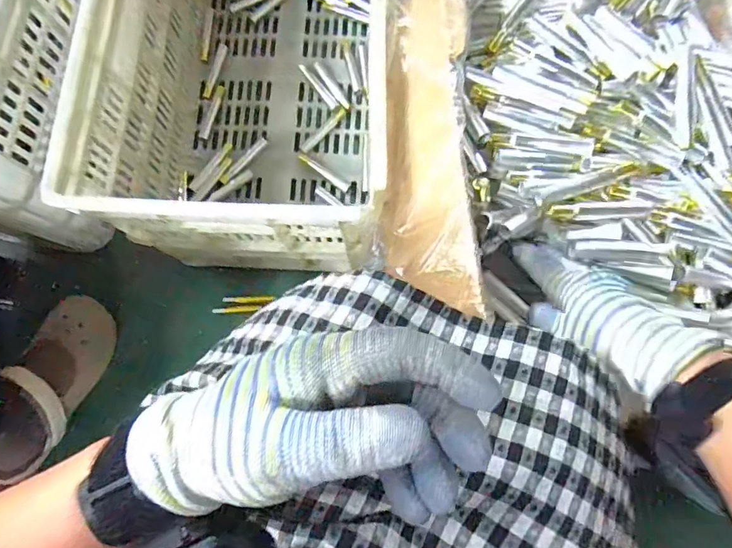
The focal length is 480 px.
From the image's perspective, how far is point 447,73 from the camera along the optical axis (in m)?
0.410

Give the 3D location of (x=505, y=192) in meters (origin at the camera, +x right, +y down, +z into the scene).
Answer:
(0.122, -0.071, 0.426)

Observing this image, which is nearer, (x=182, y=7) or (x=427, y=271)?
(x=427, y=271)

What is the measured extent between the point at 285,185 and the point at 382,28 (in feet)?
0.920

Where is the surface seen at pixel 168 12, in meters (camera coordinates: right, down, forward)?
(-0.252, -0.334, 0.609)

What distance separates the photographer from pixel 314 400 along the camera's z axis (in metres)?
0.200

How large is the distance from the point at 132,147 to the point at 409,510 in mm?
506

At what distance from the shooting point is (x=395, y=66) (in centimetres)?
47.3

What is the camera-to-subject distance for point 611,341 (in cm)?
32.9

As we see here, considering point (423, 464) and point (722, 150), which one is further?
point (722, 150)

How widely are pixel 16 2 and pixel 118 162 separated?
171 mm

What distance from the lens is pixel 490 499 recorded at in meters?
0.258

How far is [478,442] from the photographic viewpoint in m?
0.205

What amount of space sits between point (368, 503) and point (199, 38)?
0.698 meters

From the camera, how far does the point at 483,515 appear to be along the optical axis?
260mm

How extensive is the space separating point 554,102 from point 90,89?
436 mm

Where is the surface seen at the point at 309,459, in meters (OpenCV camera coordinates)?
(-0.021, 0.070, 0.180)

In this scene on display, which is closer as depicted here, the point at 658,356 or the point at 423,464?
the point at 423,464

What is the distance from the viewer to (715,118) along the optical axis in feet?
1.405

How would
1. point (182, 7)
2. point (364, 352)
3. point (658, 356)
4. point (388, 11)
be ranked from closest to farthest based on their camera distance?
point (364, 352), point (658, 356), point (388, 11), point (182, 7)

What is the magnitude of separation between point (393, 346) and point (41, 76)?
0.539 m

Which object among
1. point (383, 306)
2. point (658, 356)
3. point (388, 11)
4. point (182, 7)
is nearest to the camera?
point (383, 306)

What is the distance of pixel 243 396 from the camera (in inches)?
7.73
